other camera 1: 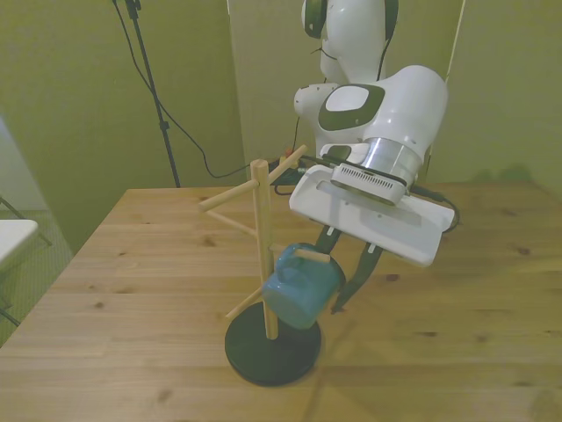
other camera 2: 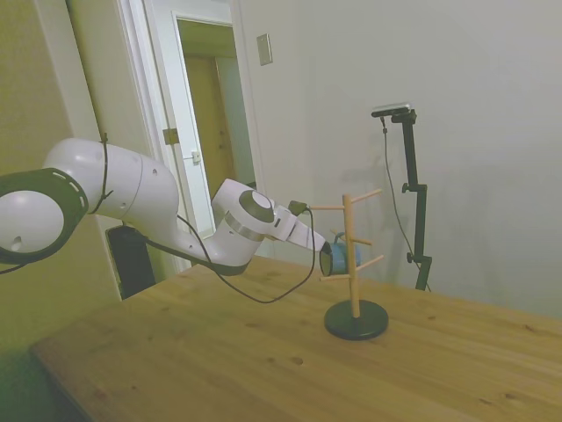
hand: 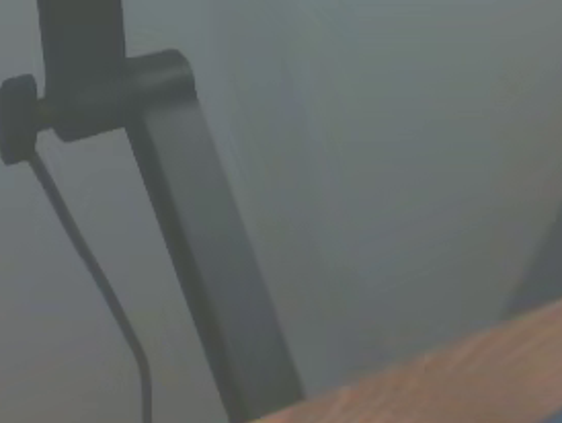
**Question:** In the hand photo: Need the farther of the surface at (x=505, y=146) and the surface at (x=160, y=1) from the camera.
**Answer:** the surface at (x=505, y=146)

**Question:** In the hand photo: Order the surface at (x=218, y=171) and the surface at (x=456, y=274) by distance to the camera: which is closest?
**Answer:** the surface at (x=218, y=171)

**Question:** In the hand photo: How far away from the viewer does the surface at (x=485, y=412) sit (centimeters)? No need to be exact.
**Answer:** 40 centimetres

